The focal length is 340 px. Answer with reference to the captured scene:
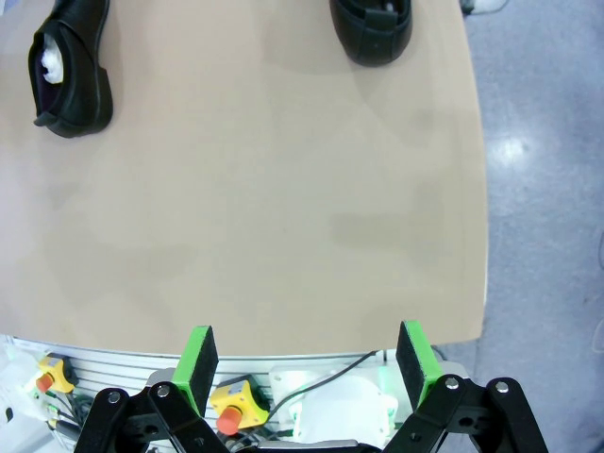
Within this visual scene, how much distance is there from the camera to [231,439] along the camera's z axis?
0.592 meters

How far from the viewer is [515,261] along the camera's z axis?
3.901 feet

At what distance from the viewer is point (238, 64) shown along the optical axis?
32.3cm

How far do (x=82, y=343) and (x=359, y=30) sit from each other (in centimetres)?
55.3

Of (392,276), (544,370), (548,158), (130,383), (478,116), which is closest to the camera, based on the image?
(478,116)

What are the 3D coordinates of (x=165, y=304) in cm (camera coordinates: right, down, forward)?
(-16.9, 8.8, 40.1)

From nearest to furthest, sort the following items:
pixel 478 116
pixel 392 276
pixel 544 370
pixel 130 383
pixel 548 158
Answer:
pixel 478 116, pixel 392 276, pixel 130 383, pixel 548 158, pixel 544 370

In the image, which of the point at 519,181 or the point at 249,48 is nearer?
the point at 249,48

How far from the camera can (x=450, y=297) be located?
0.351 meters

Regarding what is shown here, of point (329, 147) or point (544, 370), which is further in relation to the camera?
point (544, 370)

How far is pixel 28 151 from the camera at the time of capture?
1.251ft

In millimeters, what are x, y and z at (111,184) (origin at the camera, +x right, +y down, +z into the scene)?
(-231, -60, 373)

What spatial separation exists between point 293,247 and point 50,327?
0.446m

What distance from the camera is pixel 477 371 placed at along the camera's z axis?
132.2cm

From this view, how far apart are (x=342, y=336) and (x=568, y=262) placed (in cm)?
134.0

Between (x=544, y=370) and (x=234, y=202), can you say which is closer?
(x=234, y=202)

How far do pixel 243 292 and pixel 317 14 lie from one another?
31.0 cm

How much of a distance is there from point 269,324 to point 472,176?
10.82 inches

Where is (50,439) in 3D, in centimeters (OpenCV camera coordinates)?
(-79.7, 65.5, 73.2)

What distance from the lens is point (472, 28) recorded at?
3.347 ft

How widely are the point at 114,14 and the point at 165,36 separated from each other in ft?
0.311

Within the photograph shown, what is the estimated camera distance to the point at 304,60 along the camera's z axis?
0.314 metres

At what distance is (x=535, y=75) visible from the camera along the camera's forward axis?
39.85 inches
